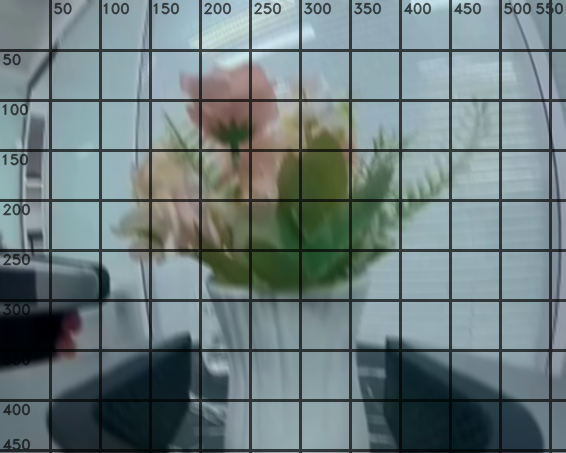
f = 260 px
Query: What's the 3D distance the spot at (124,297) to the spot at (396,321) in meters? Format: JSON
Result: {"answer_m": 0.934}
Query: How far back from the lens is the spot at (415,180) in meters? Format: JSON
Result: {"answer_m": 0.482}
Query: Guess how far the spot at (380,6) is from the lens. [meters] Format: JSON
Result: {"answer_m": 0.463}
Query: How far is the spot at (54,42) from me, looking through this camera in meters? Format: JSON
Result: {"answer_m": 1.331}
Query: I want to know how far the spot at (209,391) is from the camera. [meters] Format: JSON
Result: {"answer_m": 0.395}
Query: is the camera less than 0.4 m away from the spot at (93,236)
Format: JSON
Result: {"answer": false}
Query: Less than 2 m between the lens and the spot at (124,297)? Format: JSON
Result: {"answer": true}
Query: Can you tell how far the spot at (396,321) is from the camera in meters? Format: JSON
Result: {"answer_m": 0.519}
